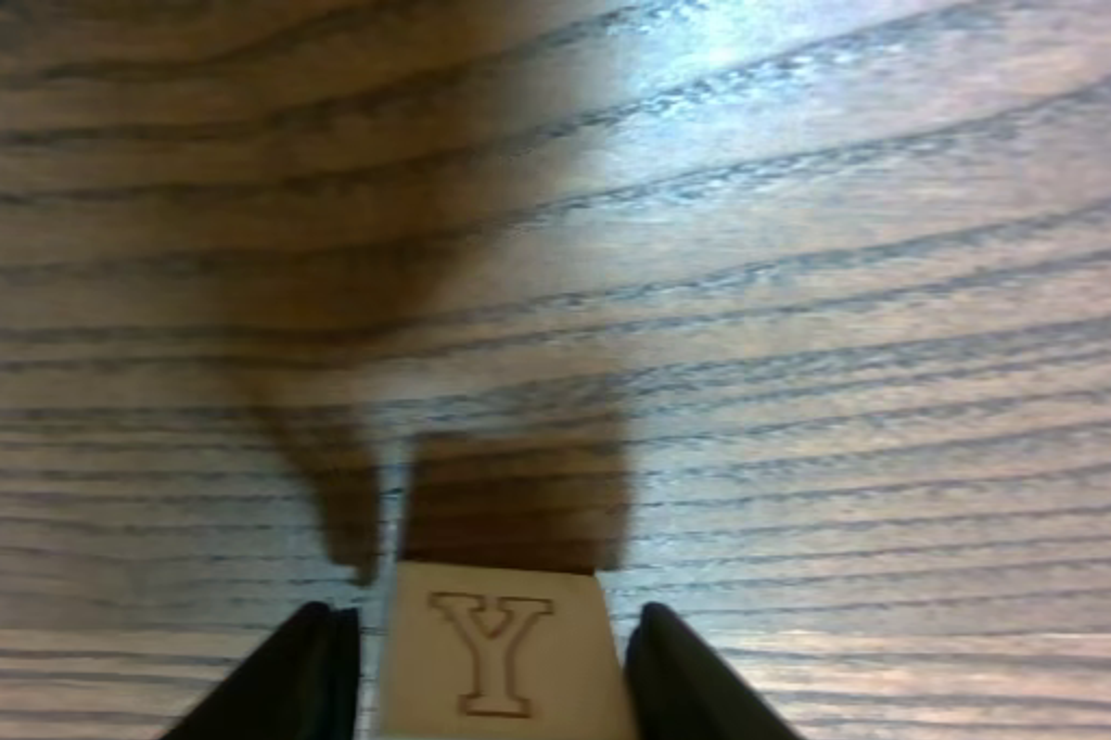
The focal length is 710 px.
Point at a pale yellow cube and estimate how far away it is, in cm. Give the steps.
Position in the image: (502, 684)
Endpoints: (382, 671), (619, 671)
Size in pixels = 619 - 382 = 237 px
Actual size ≈ 2.9 cm
Distance from the camera = focal length × actual size / size in pixels = 710 × 2.9 / 237 = 8.7 cm
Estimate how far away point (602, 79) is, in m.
0.074
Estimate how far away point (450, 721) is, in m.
0.076
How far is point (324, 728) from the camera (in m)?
0.085
